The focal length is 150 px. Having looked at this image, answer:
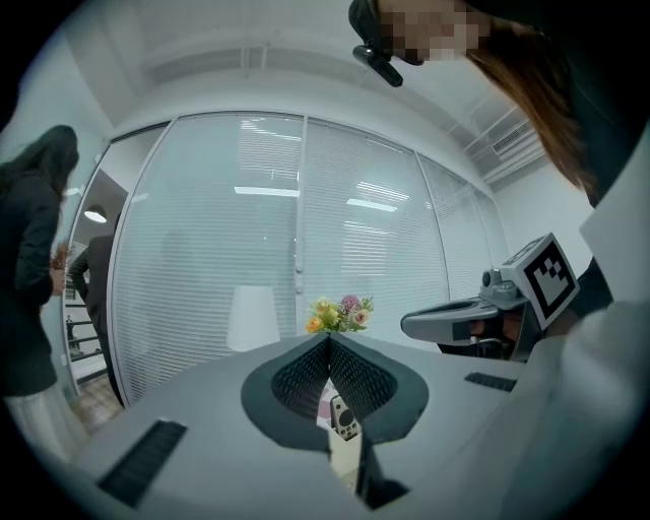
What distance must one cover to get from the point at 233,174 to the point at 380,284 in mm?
1044

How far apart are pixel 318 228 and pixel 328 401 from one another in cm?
74.4

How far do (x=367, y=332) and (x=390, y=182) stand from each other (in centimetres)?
104.2

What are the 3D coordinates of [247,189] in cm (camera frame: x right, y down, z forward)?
(-42.3, -38.0, 73.1)

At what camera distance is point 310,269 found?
73.4cm

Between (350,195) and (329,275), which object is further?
(350,195)

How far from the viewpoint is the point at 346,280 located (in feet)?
2.533

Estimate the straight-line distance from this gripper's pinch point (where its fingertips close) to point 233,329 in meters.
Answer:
0.379

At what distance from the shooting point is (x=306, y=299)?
70.0 cm

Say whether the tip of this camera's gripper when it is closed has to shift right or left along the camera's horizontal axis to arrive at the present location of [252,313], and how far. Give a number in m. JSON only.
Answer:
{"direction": "left", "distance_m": 0.203}

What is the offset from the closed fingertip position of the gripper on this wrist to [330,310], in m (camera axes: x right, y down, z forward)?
(0.009, 0.122, 0.404)

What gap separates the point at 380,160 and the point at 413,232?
2.059ft

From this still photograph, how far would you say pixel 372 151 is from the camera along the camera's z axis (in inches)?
41.89

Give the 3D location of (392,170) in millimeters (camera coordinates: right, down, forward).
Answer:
(537, -723, 1074)

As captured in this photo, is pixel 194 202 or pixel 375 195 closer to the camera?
pixel 194 202

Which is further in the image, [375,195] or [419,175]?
[419,175]

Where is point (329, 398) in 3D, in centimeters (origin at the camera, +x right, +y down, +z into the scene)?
(1.2, 45.5, 39.8)

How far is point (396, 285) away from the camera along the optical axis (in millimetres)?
848

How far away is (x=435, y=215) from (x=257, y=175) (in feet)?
4.423

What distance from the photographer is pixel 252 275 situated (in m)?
0.659

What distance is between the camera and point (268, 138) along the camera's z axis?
32.88 inches

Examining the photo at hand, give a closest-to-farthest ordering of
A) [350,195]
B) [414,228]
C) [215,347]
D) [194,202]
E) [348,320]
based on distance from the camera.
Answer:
[348,320]
[215,347]
[194,202]
[350,195]
[414,228]

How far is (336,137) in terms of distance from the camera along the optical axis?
99.8 centimetres

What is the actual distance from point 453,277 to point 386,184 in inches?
35.65

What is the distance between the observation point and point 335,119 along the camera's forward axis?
3.381 feet

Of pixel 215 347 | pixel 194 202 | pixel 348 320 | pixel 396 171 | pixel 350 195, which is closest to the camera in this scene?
pixel 348 320

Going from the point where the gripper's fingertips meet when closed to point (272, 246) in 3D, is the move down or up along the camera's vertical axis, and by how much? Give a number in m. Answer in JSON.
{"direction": "up", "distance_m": 0.118}
